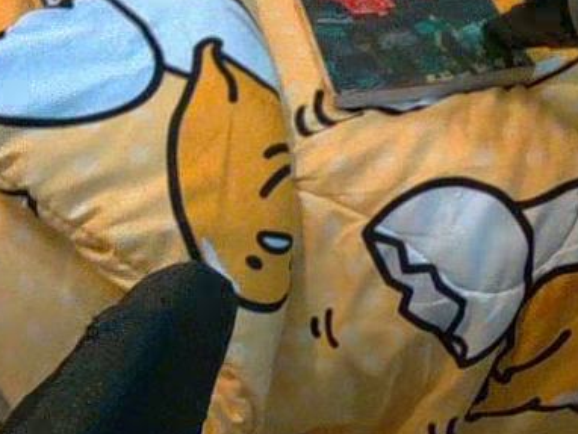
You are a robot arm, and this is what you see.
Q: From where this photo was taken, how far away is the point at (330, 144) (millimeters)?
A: Maybe 397 millimeters.
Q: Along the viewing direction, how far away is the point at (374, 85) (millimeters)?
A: I'd estimate 414 millimeters.
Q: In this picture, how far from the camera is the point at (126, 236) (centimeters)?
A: Maybe 34.7 centimeters.
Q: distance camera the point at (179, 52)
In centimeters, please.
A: Approximately 39.9 centimeters.
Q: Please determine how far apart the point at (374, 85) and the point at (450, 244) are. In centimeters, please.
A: 12.1 centimeters or so.
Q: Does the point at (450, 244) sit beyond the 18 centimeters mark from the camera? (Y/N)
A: Y.
